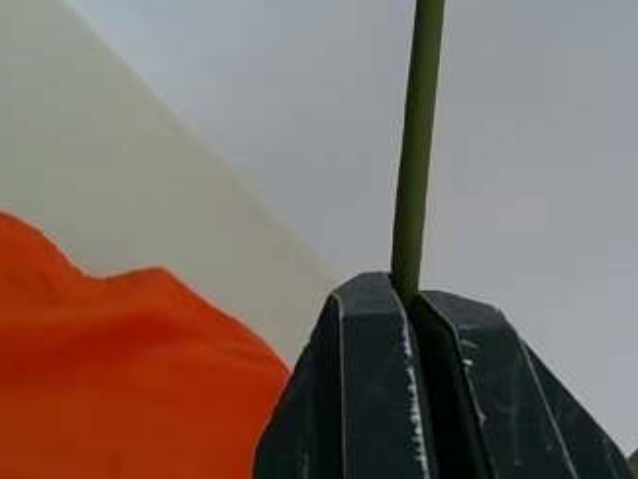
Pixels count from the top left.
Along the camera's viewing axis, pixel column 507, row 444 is 6.3 centimeters out.
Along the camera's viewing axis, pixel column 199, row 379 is 35.2 centimeters out.
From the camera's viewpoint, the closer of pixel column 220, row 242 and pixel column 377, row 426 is pixel column 377, row 426.
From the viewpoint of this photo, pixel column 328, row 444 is 6.4 centimeters away.
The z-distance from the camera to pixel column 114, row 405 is 30.7 centimeters.
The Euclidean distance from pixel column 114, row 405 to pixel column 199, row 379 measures 5.3 centimeters.
